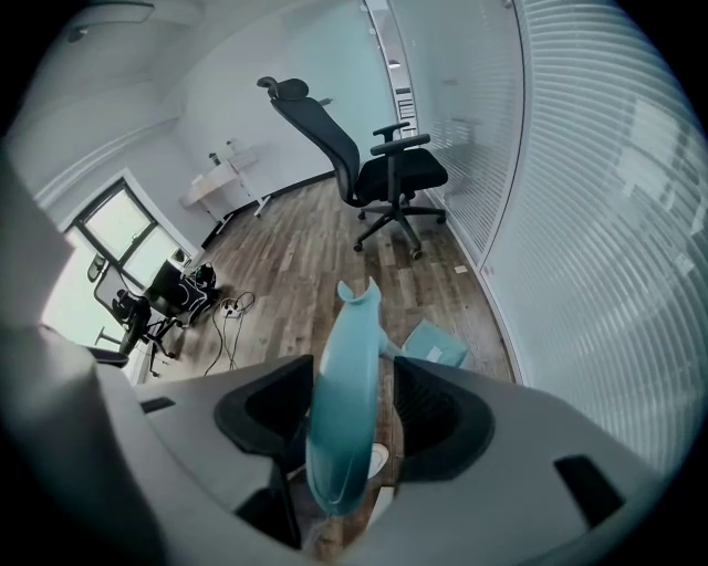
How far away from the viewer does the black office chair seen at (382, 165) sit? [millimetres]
Maybe 891 mm.
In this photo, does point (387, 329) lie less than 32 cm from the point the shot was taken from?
No.
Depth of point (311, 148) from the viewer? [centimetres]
198.4 cm or so.
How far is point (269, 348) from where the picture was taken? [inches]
Roughly 34.7 in.
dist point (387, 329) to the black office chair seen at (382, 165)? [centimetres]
They're about 94.3 cm apart.
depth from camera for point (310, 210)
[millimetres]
Looks like 1803 mm.
